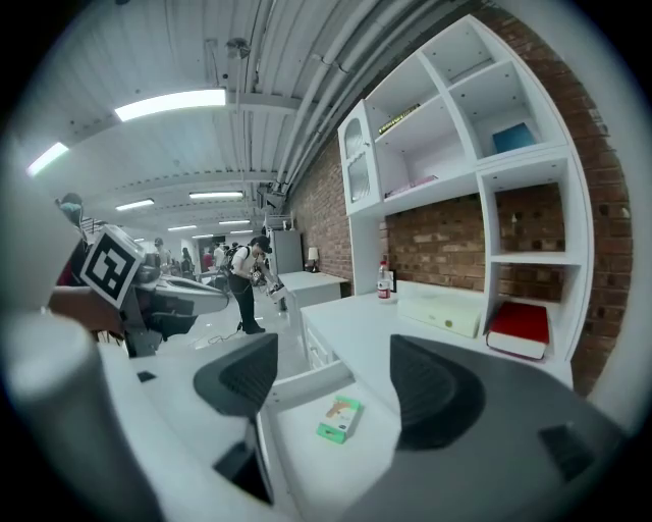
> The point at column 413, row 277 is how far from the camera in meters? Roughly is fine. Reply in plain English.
Somewhere near 0.9m.
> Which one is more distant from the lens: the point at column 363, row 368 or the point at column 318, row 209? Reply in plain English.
Probably the point at column 318, row 209.
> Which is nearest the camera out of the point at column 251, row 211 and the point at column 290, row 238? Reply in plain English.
Pretty sure it's the point at column 290, row 238.
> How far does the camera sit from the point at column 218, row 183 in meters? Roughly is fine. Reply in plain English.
Close to 2.8m.
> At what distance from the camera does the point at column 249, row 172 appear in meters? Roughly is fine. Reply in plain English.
The depth is 2.9m.
